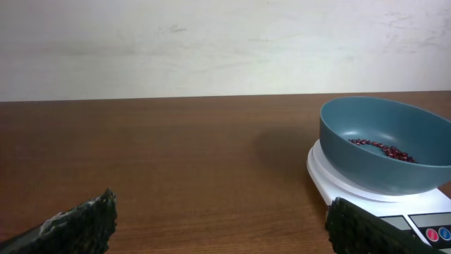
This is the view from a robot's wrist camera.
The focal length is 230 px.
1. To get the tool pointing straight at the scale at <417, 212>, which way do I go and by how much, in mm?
right by 230, then down by 138
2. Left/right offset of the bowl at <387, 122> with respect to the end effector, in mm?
right by 254
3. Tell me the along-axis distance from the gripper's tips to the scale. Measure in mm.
128
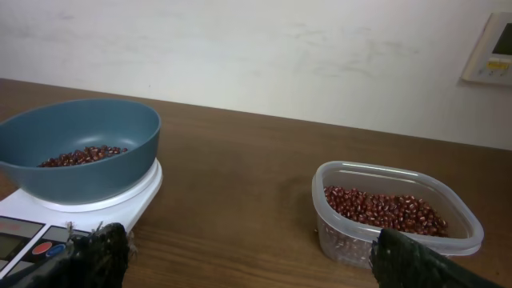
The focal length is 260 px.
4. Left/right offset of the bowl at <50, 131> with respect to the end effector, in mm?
left by 267
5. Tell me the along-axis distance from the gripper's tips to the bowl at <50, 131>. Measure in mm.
238
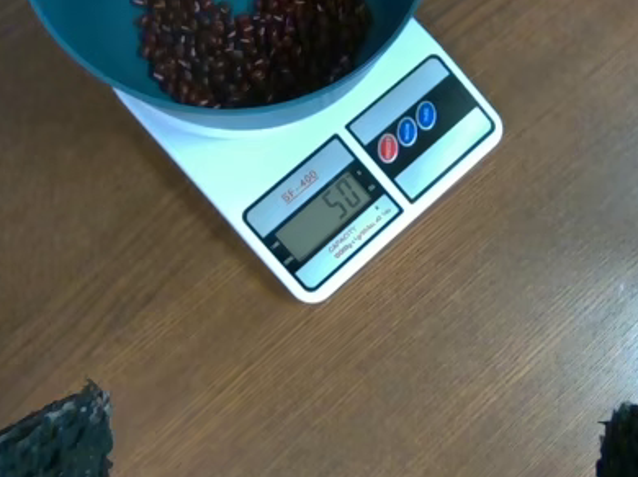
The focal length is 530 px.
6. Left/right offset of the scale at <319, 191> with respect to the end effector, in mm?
left by 24
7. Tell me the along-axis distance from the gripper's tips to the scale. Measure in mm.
197
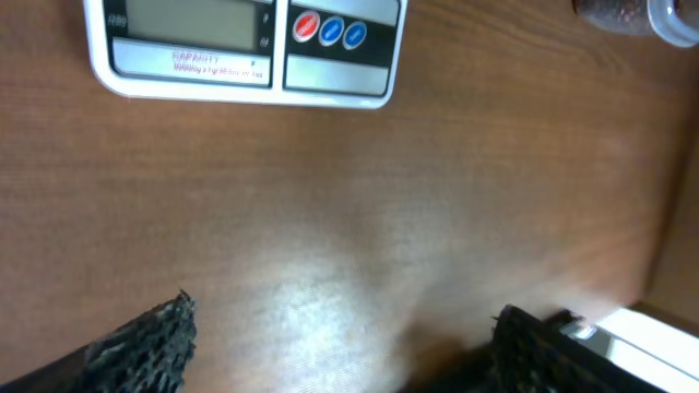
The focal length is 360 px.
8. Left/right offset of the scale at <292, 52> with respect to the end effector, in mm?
left by 29
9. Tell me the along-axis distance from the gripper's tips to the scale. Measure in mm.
121
